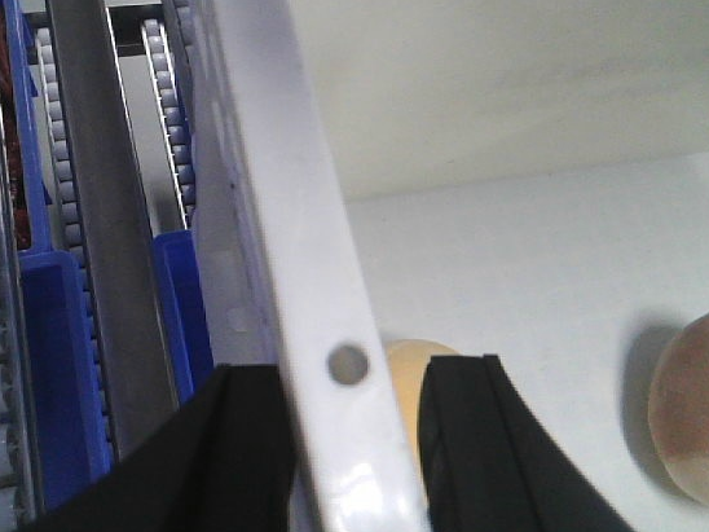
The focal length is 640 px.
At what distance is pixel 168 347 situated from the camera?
0.340m

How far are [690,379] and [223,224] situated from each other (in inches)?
9.10

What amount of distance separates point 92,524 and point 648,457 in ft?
1.058

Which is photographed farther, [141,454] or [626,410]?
[626,410]

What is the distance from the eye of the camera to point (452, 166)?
1.137 ft

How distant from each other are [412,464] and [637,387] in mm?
298

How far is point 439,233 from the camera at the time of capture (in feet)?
1.182

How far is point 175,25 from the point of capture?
0.438 m

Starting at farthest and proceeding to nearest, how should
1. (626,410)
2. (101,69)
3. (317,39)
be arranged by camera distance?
(101,69)
(626,410)
(317,39)

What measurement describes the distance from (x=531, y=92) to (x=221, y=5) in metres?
0.220

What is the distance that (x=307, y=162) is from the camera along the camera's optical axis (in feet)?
0.335

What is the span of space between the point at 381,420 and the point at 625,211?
13.61 inches

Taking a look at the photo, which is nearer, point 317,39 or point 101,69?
point 317,39

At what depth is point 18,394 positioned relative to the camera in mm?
350

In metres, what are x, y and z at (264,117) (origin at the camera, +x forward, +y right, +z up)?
(0.103, -0.015, 0.024)

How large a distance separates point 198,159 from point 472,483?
0.186 metres

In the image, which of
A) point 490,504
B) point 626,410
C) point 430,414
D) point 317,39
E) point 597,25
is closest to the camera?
point 490,504

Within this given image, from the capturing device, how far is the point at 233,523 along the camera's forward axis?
0.077m

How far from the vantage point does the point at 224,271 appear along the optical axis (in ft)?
0.755

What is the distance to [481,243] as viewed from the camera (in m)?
0.362

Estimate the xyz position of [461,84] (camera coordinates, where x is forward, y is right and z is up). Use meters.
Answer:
(0.273, 0.046, 0.079)

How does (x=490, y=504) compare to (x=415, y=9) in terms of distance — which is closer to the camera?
(x=490, y=504)

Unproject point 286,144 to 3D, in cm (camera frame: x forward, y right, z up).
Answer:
(10.3, -1.1, 2.0)
